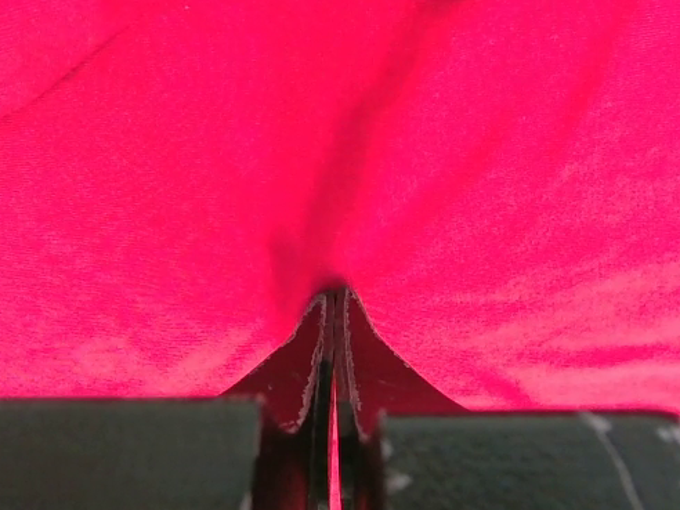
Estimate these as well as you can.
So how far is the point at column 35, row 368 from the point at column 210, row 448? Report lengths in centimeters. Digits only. 15.7
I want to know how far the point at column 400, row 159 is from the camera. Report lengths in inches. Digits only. 4.8
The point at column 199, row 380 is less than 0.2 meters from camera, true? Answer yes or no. Yes.
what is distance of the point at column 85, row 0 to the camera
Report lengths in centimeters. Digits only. 10.9
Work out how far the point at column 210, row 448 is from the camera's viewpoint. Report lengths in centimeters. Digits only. 3.2
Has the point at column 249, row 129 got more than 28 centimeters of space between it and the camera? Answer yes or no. No.
